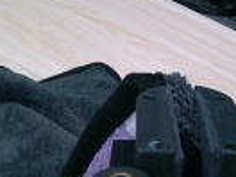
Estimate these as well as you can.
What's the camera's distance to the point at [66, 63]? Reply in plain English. In this image, the depth of the point at [66, 63] is roughly 17.5 inches.
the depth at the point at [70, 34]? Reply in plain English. The point at [70, 34] appears at a camera distance of 19.1 inches.
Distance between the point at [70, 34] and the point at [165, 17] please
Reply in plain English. The point at [70, 34] and the point at [165, 17] sit about 5.1 inches from each other.
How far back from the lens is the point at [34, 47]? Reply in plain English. Looking through the camera, the point at [34, 47] is about 18.4 inches away.
